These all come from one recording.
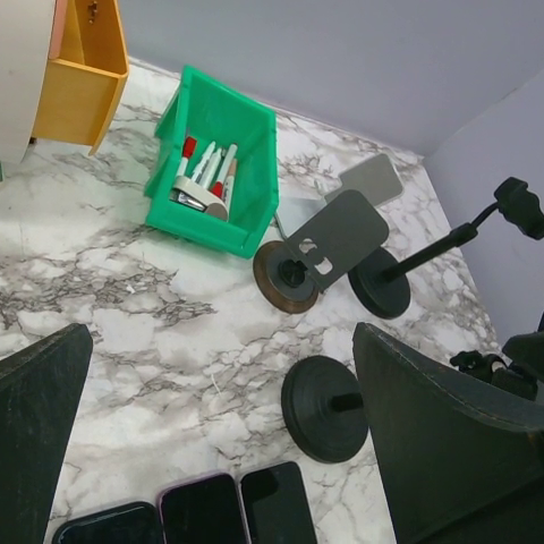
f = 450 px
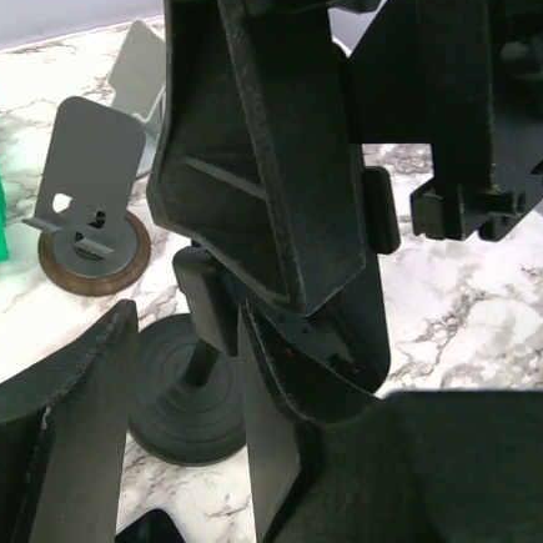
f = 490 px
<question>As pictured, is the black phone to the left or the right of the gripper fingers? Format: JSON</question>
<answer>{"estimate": "left"}</answer>
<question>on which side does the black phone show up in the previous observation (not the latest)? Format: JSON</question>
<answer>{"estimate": "left"}</answer>
